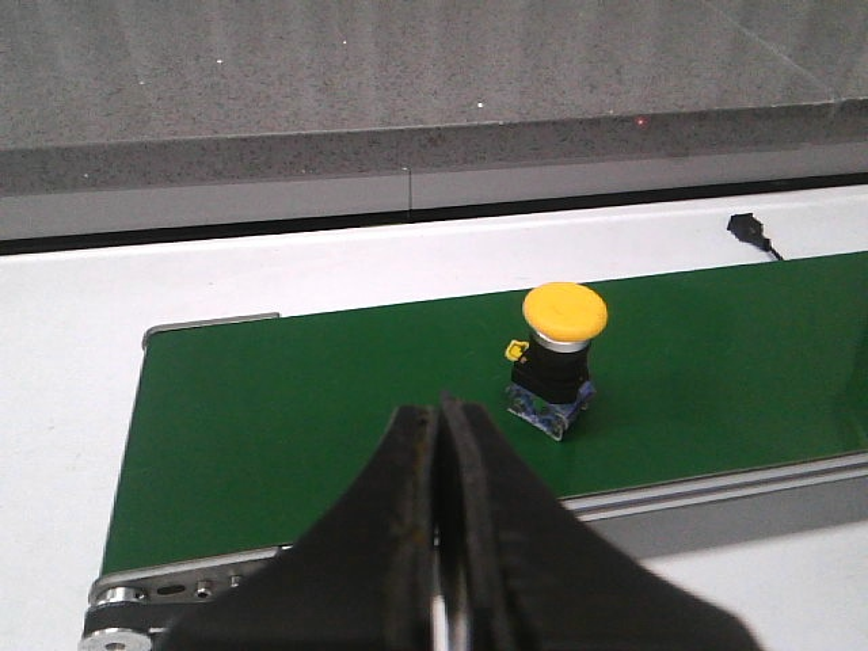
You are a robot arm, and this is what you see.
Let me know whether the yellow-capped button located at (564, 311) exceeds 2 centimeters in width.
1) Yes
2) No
1)
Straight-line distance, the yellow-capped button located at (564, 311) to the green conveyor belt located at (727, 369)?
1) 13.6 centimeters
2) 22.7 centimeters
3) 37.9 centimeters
1)
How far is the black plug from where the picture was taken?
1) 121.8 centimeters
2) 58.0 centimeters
2)
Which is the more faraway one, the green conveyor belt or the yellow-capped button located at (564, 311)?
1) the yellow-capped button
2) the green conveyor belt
2)
